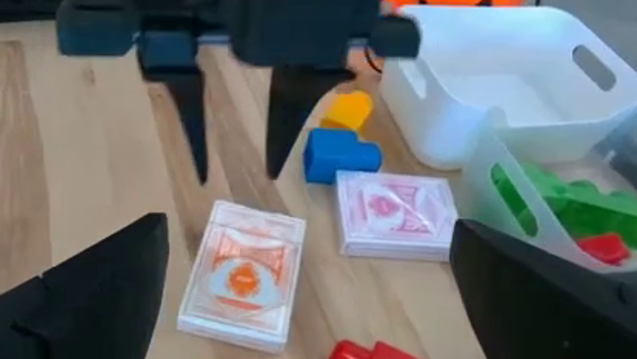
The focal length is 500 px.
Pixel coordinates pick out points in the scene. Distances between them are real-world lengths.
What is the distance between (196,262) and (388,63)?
26.3 cm

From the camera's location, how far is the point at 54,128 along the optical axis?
0.382 meters

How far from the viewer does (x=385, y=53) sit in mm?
260

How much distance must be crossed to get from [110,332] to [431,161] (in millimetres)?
389

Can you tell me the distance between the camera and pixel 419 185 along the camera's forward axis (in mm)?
403

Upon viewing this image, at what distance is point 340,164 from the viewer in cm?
39.4

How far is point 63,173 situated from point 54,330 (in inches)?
13.31

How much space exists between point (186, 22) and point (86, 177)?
7.48 inches

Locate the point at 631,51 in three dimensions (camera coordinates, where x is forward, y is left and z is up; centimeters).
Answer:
(247.3, -145.9, 60.2)

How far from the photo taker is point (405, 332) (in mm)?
340

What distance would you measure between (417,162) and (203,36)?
263mm

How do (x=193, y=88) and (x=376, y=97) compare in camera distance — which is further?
(x=376, y=97)

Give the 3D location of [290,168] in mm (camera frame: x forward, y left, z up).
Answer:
(411, 24, 9)

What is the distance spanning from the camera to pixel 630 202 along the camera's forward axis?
41.0 centimetres

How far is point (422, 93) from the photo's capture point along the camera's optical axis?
42.8 cm

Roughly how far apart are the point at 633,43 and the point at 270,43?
2.847m

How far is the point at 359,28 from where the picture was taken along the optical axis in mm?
195

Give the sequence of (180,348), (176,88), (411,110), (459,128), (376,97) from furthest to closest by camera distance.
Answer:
(376,97), (411,110), (459,128), (180,348), (176,88)

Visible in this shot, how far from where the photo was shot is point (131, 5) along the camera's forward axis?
8.21 inches

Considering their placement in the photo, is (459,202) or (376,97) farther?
(376,97)

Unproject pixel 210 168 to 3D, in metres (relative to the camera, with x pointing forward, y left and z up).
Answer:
(0.392, 0.086, 0.009)

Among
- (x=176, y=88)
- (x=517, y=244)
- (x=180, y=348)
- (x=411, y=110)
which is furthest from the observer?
(x=411, y=110)

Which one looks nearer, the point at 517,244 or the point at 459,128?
the point at 517,244
